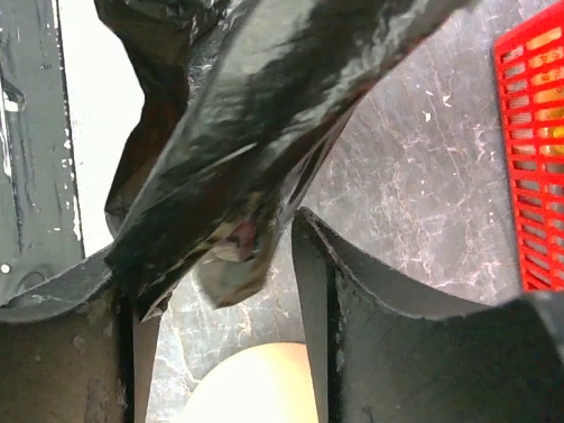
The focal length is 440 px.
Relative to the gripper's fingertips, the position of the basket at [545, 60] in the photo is higher.
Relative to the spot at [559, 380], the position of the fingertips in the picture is higher.
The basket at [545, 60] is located 33 centimeters from the end effector's fingertips.
